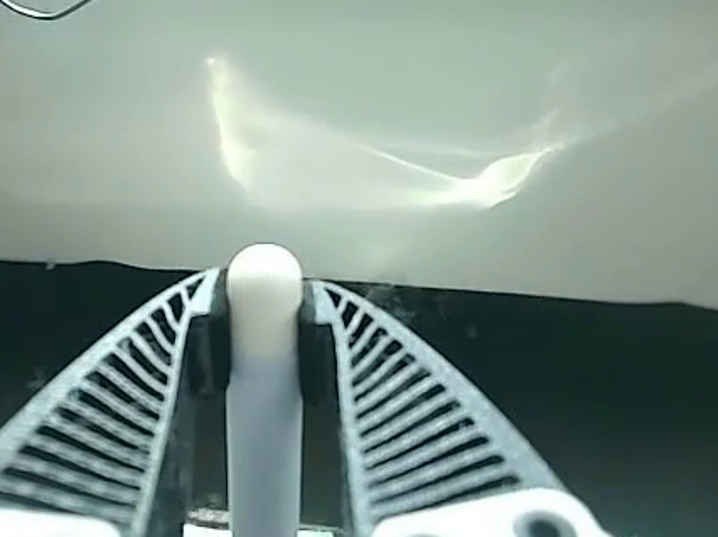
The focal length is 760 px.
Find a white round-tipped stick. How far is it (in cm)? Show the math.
Position in the image: (263, 280)
Endpoints: (226, 412), (300, 412)
Size in the image = 300 - 226 = 74 px
Actual size ≈ 1.4 cm
Distance = focal length * actual size / size in the image = 760 * 1.4 / 74 = 14.4 cm
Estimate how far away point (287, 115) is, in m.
0.44
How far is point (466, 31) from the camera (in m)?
0.39
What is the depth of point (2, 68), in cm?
45.5
